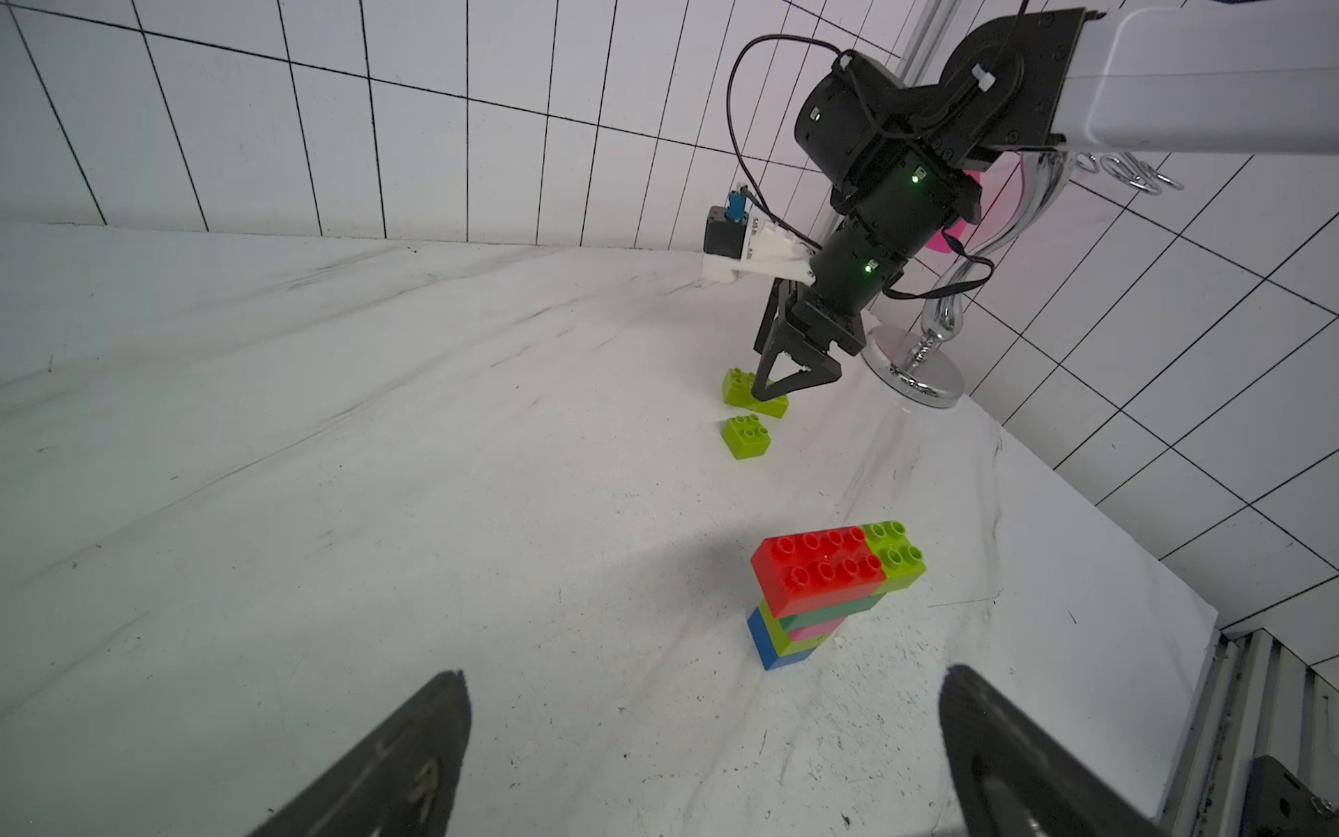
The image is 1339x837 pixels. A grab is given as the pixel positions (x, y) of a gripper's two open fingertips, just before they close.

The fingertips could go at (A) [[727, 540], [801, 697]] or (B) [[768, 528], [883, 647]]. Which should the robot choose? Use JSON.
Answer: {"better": "B", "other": "off_balance"}

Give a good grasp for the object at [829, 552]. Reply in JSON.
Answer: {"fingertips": [[820, 515], [852, 667]]}

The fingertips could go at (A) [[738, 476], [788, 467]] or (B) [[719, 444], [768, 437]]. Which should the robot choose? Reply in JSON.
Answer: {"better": "B", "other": "misses"}

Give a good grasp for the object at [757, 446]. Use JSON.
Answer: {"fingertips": [[713, 416], [751, 470]]}

